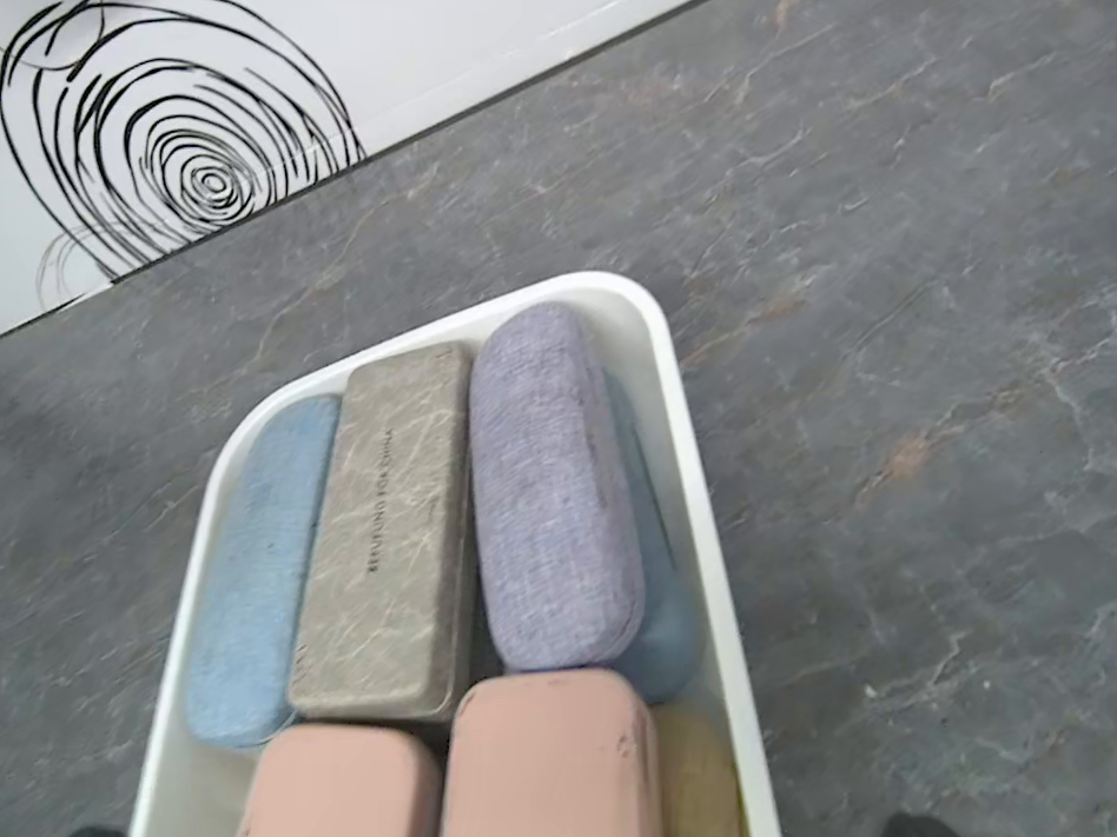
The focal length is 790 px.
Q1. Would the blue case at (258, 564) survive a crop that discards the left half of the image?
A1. No.

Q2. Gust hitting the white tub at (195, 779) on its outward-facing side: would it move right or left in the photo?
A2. Right.

